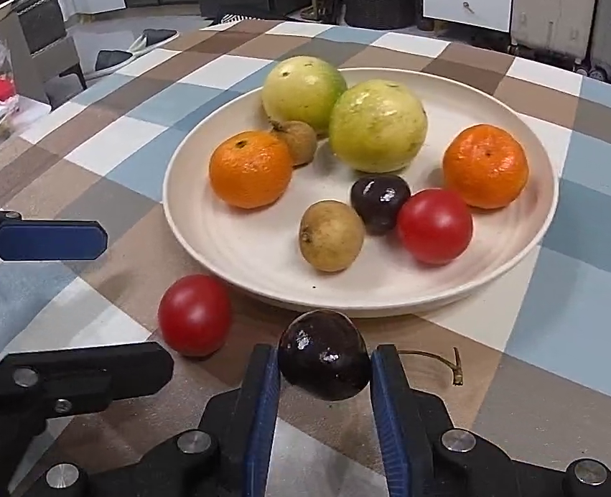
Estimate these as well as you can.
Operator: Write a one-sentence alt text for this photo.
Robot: A gripper holds a dark round fruit in front of a pale plate of assorted produce.
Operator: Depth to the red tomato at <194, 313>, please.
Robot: roughly 6.8 inches
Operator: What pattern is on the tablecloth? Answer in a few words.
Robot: Checked, in brown, blue and white
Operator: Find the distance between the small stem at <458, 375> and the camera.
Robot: roughly 6.6 inches
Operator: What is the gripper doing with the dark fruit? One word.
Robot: Grasping
